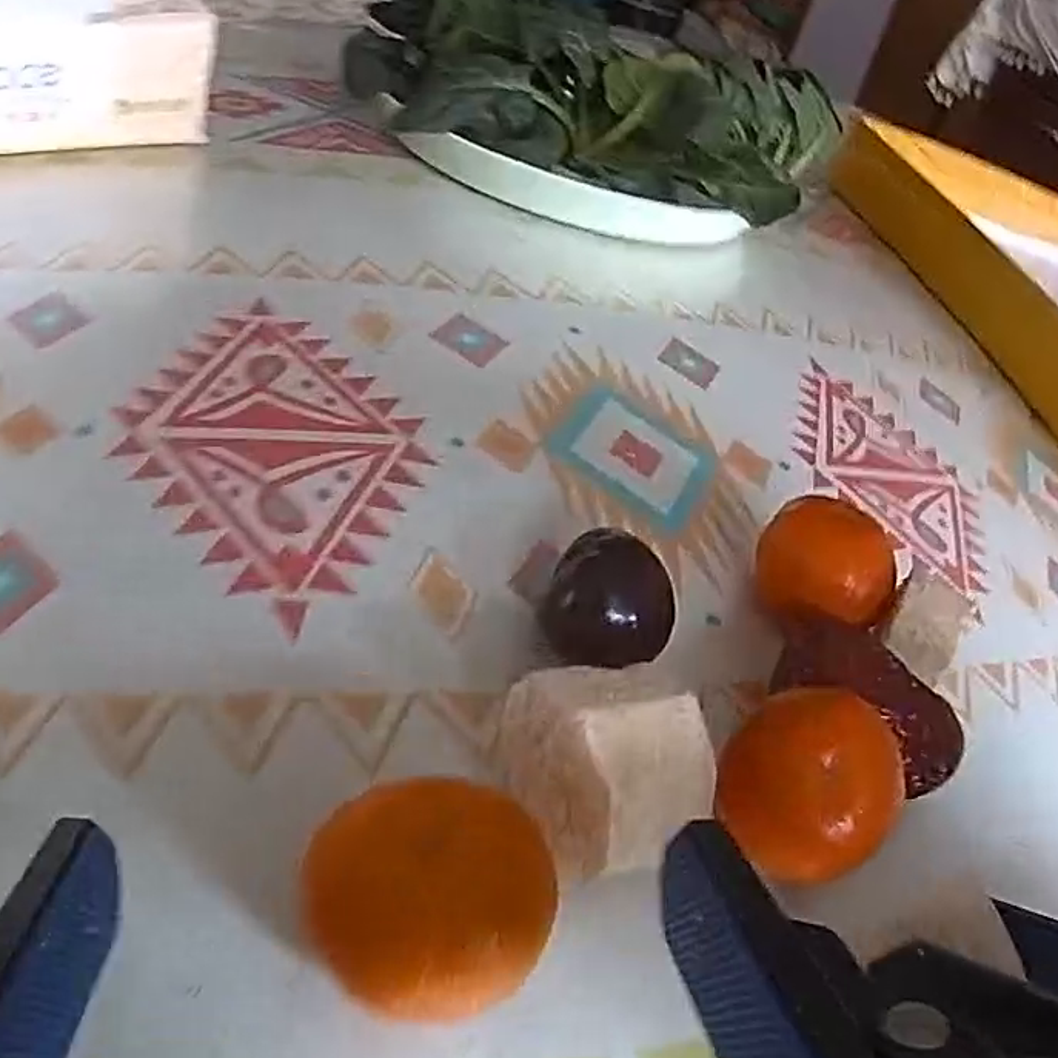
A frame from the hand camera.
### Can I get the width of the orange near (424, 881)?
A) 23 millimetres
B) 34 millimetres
B)

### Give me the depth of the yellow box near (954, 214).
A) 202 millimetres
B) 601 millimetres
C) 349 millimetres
C)

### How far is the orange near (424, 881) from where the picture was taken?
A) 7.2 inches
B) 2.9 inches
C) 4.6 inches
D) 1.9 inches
C)

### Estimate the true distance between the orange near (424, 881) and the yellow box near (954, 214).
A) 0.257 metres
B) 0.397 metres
B)

